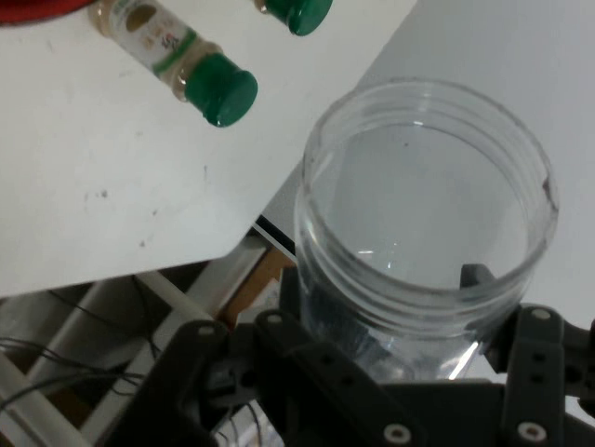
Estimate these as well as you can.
1. Distance of the surface at 540,19 from the lens, in centimeters? A rough figure will do.
roughly 82 centimetres
2. Which one's nearer, the surface at 22,257 or the surface at 301,95?
the surface at 22,257
3. Could you figure out which of the surface at 260,108 and the surface at 242,366 is farther away?
the surface at 260,108
4. Depth reading at the surface at 81,267, in centimeters? A rough figure will do.
roughly 53 centimetres
5. Distance, the surface at 242,366 to the surface at 301,95, in centimeters? A rough figure will do.
roughly 57 centimetres
6. How far back from the lens is the surface at 515,428, in centimeters? A rough figure will do.
roughly 10 centimetres
